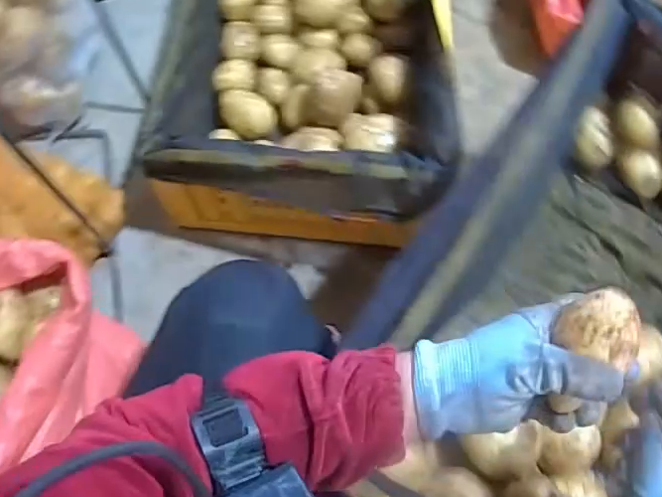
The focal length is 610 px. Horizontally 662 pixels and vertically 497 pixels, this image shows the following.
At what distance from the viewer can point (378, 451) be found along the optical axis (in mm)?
348

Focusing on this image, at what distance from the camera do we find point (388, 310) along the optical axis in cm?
47.3

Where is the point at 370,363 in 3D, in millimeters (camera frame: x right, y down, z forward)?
(24, 67, 355)

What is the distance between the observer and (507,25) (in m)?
1.08

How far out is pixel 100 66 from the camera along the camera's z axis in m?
1.01

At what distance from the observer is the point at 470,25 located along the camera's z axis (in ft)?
3.59

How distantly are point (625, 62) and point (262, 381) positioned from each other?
1.895 feet

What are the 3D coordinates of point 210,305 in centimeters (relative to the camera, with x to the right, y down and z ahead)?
(-9.5, 4.5, 47.4)

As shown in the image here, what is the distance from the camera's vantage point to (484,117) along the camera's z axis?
1.02 m

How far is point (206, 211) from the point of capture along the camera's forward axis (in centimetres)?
86.8

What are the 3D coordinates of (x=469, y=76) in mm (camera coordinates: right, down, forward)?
(257, -307, 1057)

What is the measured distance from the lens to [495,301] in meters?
0.65

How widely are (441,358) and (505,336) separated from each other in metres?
0.04

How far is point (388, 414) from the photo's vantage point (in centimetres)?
34.5
